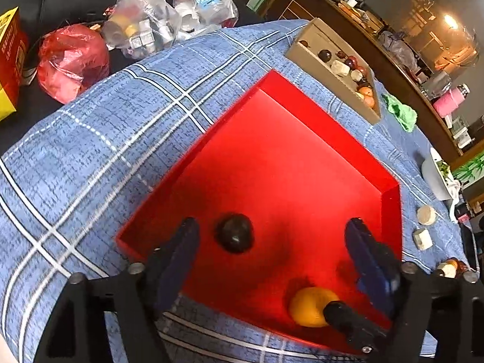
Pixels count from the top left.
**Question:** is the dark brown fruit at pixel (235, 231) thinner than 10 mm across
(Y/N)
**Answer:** N

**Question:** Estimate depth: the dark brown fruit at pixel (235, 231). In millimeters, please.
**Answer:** 139

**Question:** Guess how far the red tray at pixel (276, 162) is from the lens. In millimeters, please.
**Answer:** 227

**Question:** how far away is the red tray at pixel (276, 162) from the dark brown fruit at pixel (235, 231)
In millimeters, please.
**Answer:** 101

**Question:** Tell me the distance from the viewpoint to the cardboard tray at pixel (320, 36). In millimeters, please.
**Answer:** 561

